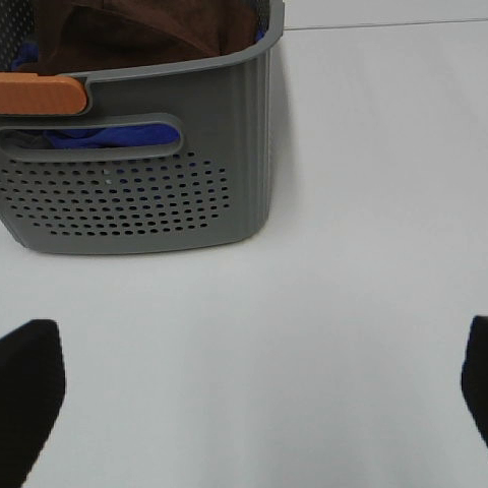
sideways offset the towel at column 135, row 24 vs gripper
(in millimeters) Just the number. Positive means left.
+110
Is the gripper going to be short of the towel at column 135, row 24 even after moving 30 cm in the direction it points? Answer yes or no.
yes
